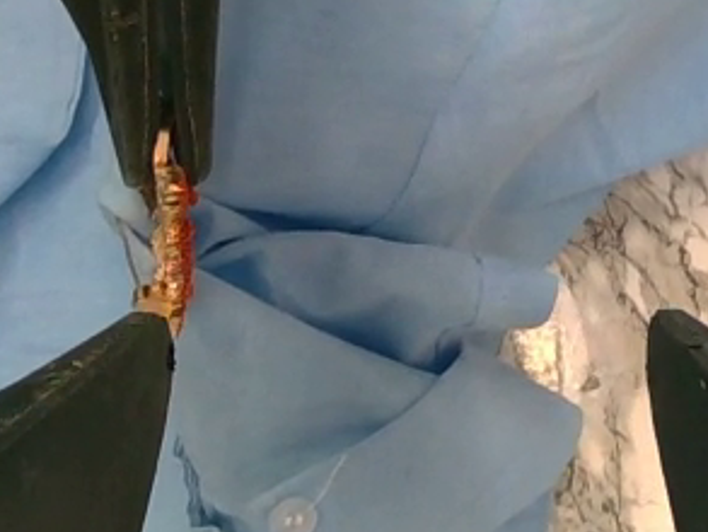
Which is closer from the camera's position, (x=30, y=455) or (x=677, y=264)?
(x=30, y=455)

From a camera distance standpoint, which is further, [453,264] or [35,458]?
[453,264]

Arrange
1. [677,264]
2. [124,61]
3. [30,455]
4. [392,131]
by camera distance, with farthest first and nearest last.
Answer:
[677,264], [392,131], [124,61], [30,455]

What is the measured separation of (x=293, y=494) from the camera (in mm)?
227

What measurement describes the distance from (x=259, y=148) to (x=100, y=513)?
0.361 ft

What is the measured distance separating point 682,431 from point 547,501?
19.5cm

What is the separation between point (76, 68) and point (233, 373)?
0.20 metres

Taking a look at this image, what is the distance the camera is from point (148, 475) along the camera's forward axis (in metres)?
0.14

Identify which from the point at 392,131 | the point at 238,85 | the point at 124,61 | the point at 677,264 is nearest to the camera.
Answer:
the point at 124,61

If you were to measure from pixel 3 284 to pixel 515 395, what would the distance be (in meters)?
0.20

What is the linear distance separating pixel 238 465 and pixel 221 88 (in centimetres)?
8.7

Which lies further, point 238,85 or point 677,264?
point 677,264

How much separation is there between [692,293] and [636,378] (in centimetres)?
3.7

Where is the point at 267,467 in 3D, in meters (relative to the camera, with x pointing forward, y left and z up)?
(0.227, 0.020, -0.047)

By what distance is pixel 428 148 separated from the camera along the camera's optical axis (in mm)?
237

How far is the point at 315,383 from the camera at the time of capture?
0.734ft

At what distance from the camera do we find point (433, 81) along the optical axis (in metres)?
0.23

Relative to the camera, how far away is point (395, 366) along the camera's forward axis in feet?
0.77

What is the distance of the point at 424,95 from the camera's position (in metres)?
0.23

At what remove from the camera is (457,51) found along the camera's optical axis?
0.762ft

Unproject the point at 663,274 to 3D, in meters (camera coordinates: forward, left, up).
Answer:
(0.338, -0.113, -0.003)

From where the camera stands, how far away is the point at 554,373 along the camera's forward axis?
33.5 cm

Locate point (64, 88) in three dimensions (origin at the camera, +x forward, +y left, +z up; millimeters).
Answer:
(372, 110, 69)
